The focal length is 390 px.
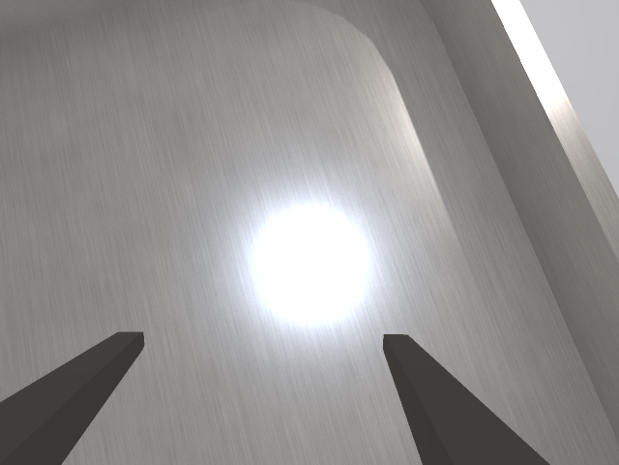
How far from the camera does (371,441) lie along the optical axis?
13.4 cm

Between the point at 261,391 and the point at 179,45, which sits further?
the point at 179,45

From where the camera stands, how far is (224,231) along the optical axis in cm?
15.2

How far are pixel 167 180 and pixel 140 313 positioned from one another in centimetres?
5.3

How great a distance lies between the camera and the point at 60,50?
0.173 meters

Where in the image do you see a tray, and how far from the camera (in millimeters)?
[303,225], 151 millimeters

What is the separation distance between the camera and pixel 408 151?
0.154 metres

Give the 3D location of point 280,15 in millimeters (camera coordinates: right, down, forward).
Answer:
(-13, -94, 170)

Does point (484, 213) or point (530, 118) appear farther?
point (484, 213)

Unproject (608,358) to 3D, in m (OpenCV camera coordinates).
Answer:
(0.092, 0.039, 0.121)

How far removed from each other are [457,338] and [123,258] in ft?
0.422

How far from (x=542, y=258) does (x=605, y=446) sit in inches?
2.51

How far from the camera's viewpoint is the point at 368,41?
16.5 cm

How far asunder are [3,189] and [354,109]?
5.81 inches

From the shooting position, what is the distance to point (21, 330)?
0.488 feet

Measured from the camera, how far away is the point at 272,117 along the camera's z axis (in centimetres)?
16.0

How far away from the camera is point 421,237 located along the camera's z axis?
147mm

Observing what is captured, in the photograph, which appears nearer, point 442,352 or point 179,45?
point 442,352
